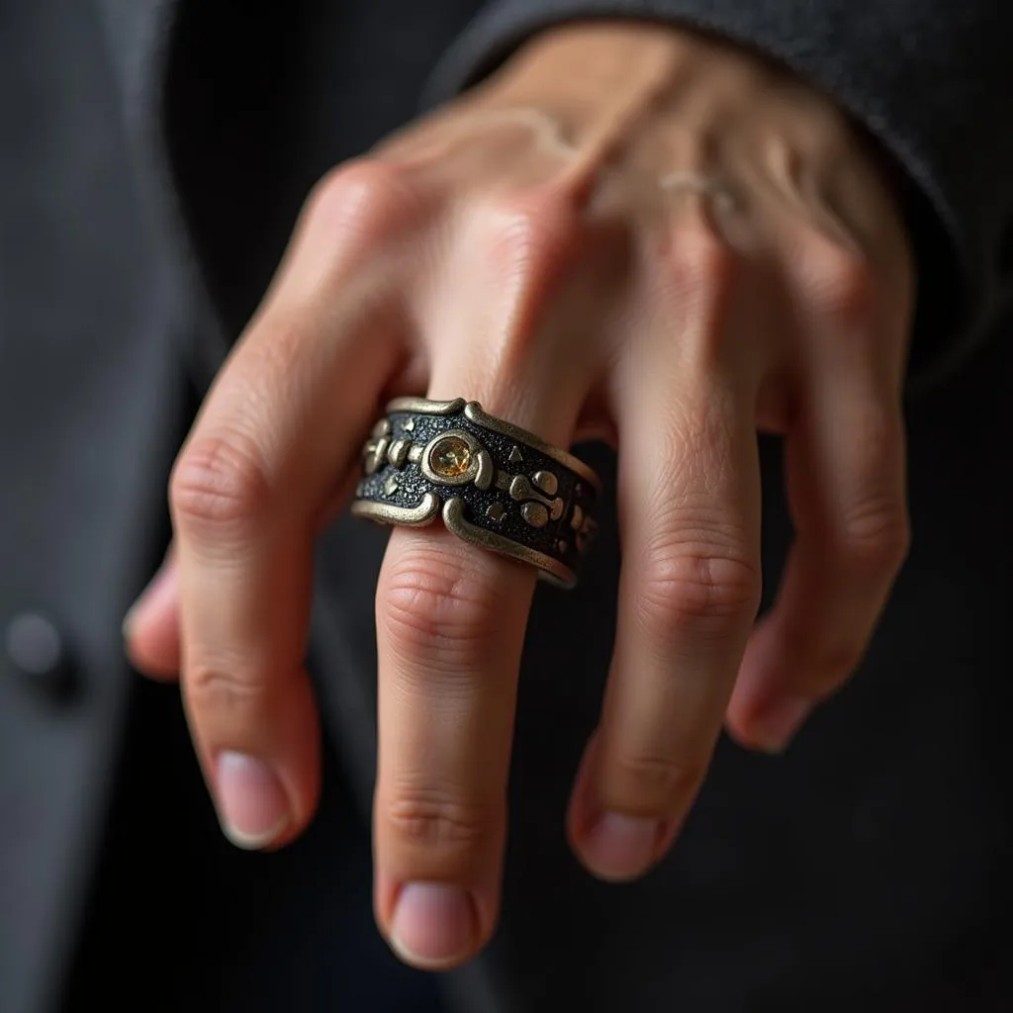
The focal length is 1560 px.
> How long is the vintage ring at <479, 482> from one end to the other? Reply in plain English.
Somewhere around 2.4 cm.
